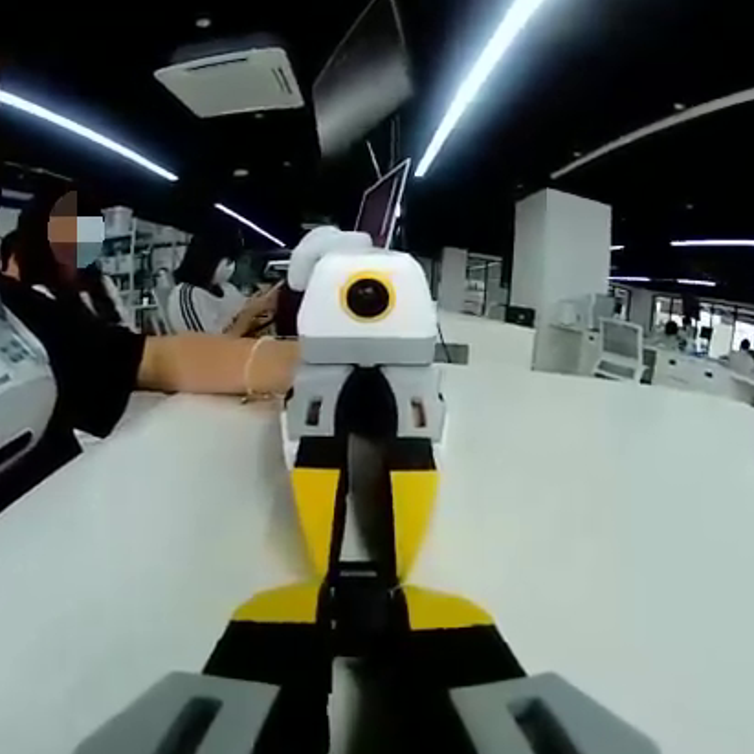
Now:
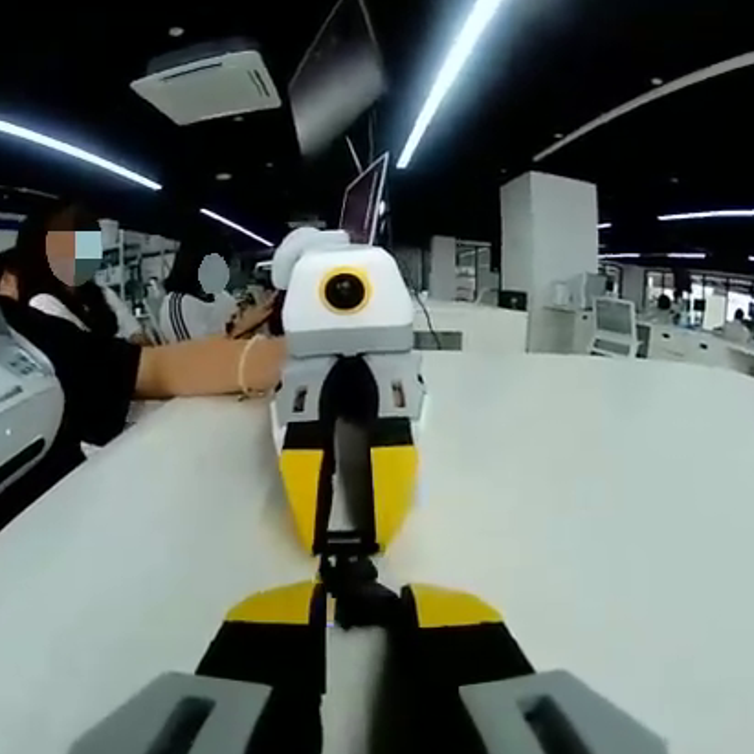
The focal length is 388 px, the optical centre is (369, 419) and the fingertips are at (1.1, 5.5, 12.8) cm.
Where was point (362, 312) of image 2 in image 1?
[384, 321]
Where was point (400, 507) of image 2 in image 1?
[418, 534]
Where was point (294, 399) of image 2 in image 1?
[307, 409]
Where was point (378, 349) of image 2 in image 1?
[398, 361]
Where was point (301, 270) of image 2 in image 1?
[322, 272]
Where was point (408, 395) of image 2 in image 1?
[428, 413]
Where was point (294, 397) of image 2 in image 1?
[307, 407]
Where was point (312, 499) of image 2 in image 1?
[328, 526]
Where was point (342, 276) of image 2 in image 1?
[365, 281]
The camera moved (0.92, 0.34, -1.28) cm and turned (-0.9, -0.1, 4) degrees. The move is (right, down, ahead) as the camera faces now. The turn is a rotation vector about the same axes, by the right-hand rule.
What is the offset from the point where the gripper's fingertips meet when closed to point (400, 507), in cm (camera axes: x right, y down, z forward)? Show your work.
In image 1: (418, 534)
Lens distortion: small
Without the rotation = (418, 534) rotated by (0.9, 0.1, -4) degrees = (426, 524)
Shift in x = 426 - 400 = 26 px
Pixels from centre = 426 - 369 = 57 px
Depth = (focal length * move right - pixels from centre * move ahead) / shift = (388 * 0.92 - 57 * (-1.28)) / 26 = (356.96 - (-72.96)) / 26 = 429.92 / 26 = 16.5 cm
Right of the camera = (x - centre x) * depth / focal length = (400 - 369) * 16.5 / 388 = 1.3 cm
Down from the camera = (y - centre y) * depth / focal length = (507 - 419) * 16.5 / 388 = 3.7 cm
Offset = (right, down, depth) - fingertips = (1.3, 3.7, 16.5) - (1.1, 5.5, 12.8) = (0.2, -1.8, 3.7) cm
Would the fingertips close on that exact spot? no
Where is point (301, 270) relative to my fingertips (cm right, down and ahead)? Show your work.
In image 1: (322, 272)
Lens distortion: too large to triangulate
Estimated depth: about 20.2 cm
Right of the camera: about -3.8 cm
Down from the camera: about -8.3 cm
Offset = (right, down, depth) - fingertips = (-3.8, -8.3, 20.2) - (1.1, 5.5, 12.8) = (-4.9, -13.8, 7.4) cm
Would the fingertips close on that exact spot? no
